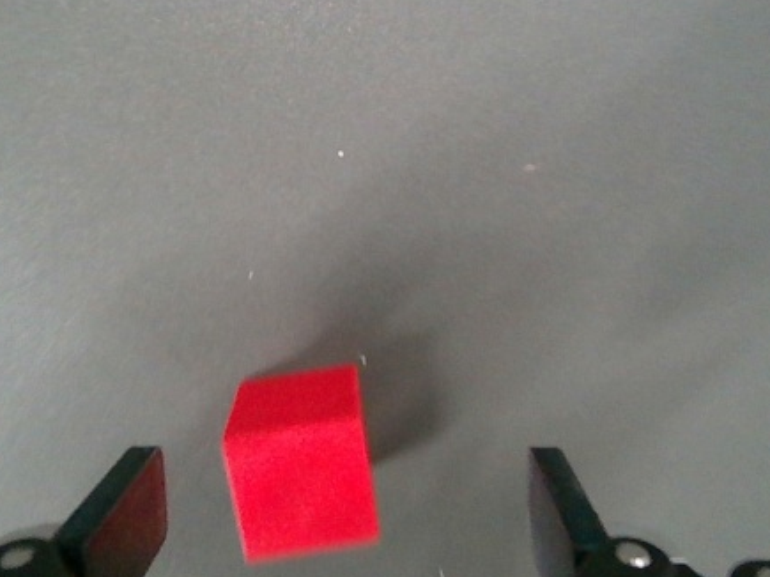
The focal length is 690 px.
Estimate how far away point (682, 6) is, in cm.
19.0
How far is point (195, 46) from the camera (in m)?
0.186
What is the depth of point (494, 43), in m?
0.190
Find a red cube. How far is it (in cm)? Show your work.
Position in the image: (303, 466)
Opposite edges: (226, 474), (368, 452)
Apparent span = √((368 - 226)² + (474 - 452)²) = 144 px
Actual span ≈ 3.3 cm
Depth = focal length × actual span / apparent span = 690 × 3.3 / 144 = 15.8 cm
